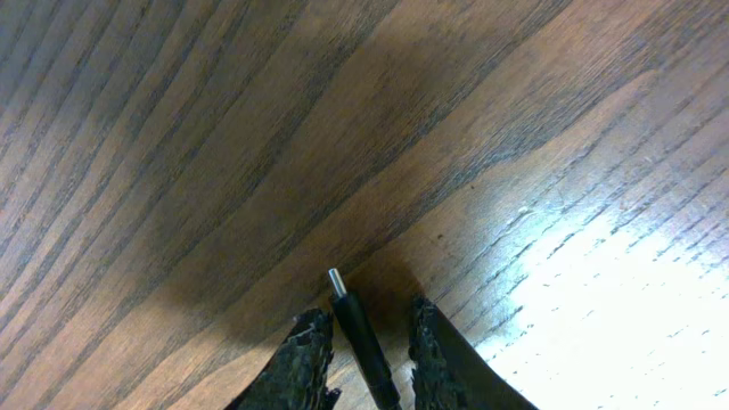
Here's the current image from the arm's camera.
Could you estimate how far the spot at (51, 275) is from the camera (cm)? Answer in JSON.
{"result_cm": 10.9}
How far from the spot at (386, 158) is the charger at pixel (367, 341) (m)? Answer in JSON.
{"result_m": 0.045}
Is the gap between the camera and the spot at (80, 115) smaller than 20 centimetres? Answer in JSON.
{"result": true}
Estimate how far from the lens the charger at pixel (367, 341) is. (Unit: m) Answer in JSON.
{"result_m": 0.092}
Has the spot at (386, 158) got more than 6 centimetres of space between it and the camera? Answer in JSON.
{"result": true}
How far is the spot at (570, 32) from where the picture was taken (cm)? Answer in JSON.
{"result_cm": 7.6}
